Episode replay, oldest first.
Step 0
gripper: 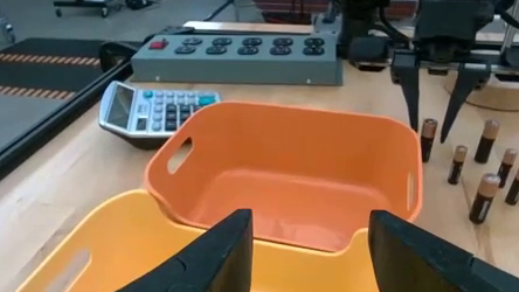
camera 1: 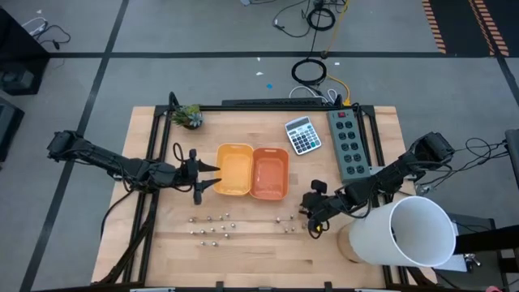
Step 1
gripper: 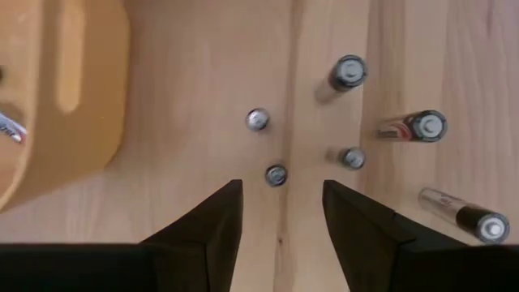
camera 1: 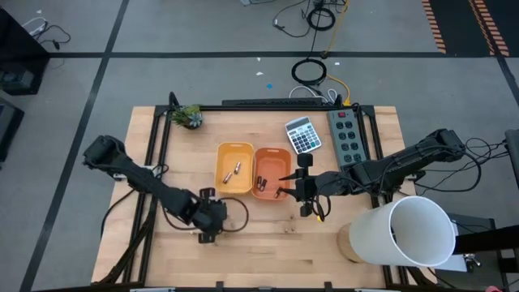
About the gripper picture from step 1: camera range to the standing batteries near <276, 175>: 16 centimetres
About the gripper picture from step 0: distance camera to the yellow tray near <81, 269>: 26 centimetres
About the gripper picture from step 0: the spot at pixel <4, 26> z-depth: 407 centimetres
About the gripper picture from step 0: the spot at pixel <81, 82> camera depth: 312 centimetres
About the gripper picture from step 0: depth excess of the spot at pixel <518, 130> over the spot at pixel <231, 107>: 7 centimetres
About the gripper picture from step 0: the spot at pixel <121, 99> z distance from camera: 50 centimetres
